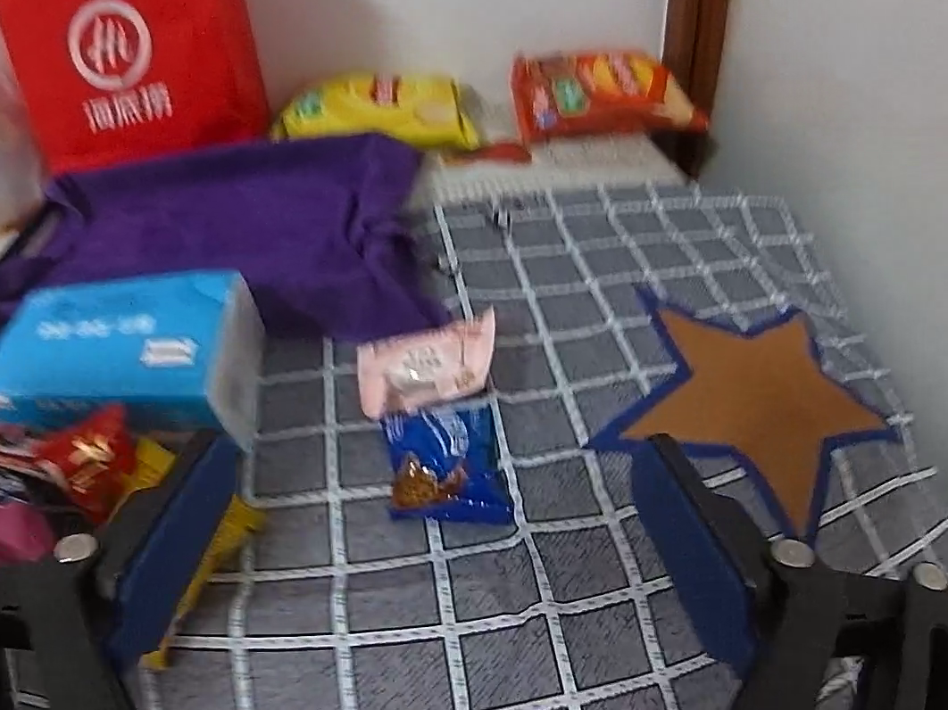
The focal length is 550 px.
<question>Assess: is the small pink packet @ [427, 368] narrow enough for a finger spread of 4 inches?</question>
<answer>yes</answer>
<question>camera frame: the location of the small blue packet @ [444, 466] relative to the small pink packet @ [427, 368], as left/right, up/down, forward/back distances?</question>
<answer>0.3 inches to the right; 1.6 inches down; 1.2 inches back</answer>
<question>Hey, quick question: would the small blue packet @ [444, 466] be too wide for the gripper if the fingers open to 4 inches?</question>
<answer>no</answer>
